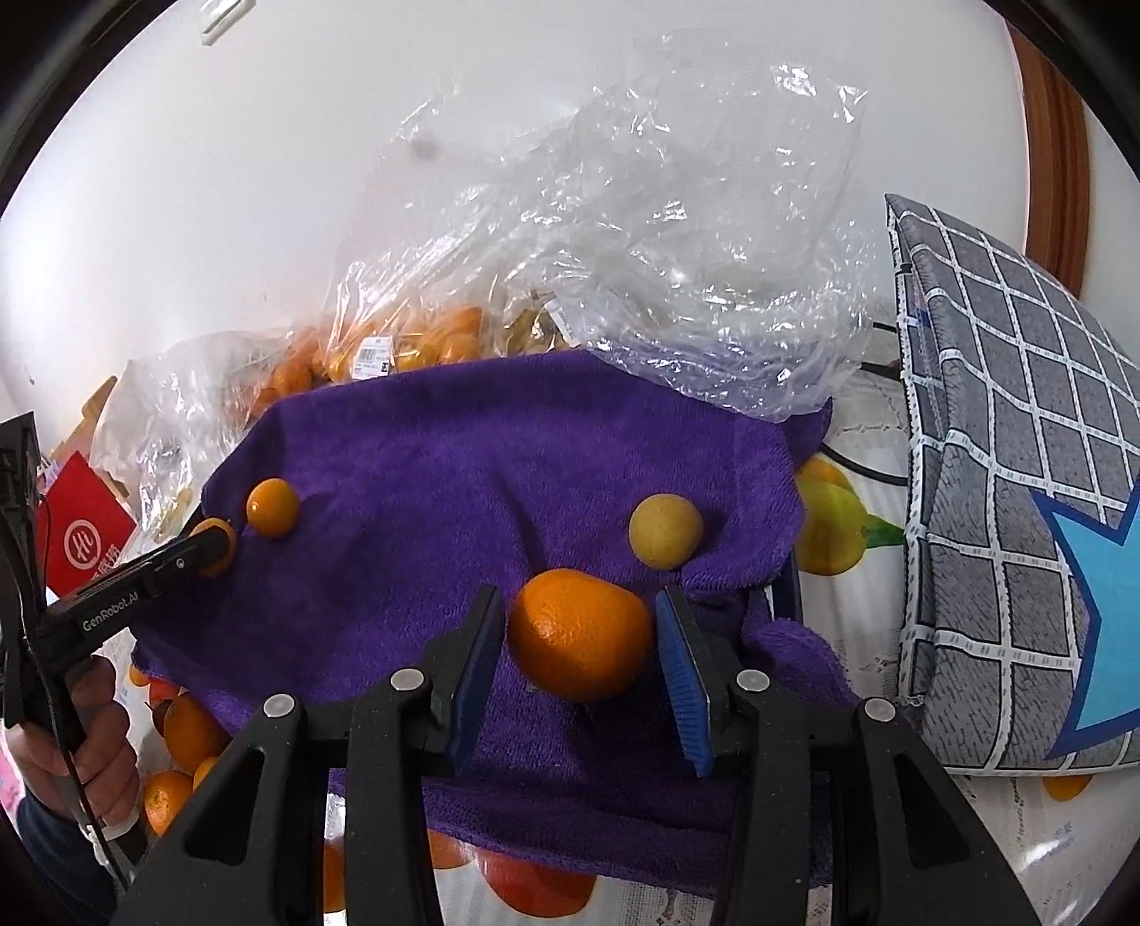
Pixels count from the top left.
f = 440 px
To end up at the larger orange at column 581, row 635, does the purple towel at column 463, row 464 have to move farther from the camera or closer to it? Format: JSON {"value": "closer"}
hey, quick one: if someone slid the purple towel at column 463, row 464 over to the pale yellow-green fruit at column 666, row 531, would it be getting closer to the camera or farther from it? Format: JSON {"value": "closer"}
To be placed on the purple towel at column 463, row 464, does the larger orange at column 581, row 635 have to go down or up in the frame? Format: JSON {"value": "up"}
